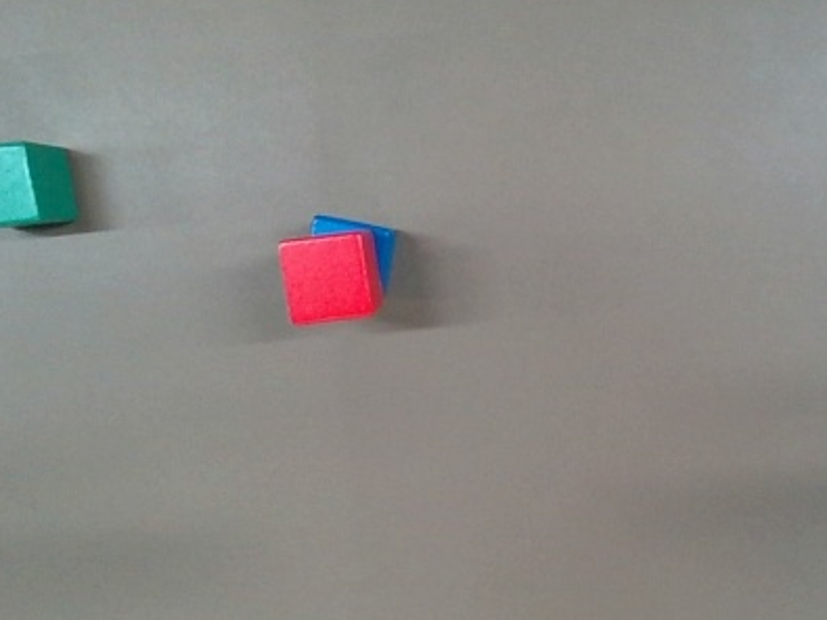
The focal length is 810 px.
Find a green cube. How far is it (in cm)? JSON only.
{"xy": [11, 185], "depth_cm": 50.3}
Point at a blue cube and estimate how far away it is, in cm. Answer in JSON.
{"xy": [388, 254], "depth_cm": 53.4}
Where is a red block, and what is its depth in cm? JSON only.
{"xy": [331, 279], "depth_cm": 47.6}
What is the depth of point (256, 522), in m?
0.60
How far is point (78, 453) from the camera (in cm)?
58.8
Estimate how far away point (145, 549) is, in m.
0.60
